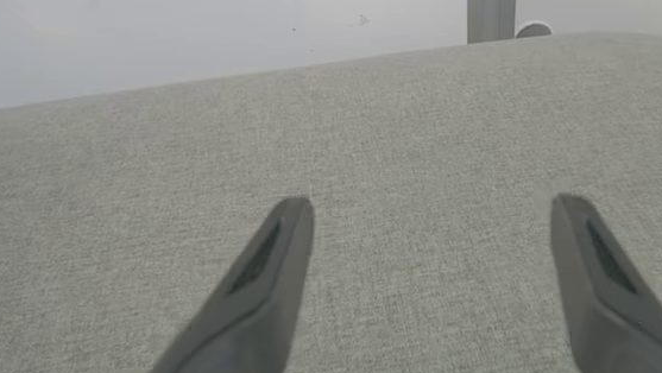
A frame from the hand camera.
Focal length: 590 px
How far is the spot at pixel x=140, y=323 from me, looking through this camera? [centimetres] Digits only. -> 23.5
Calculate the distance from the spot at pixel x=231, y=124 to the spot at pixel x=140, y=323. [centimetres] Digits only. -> 12.7
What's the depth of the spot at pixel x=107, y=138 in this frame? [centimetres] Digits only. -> 33.3
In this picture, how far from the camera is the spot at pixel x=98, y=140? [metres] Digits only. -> 0.332
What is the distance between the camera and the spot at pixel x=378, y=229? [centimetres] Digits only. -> 25.1
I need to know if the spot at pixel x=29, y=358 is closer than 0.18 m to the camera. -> no
